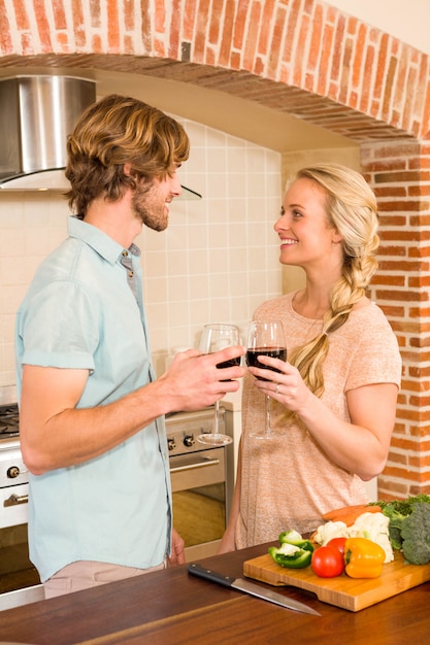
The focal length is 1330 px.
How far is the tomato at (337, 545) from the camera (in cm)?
269.0
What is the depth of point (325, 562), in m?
2.64
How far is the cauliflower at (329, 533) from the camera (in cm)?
277.8
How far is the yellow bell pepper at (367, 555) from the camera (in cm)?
262.3
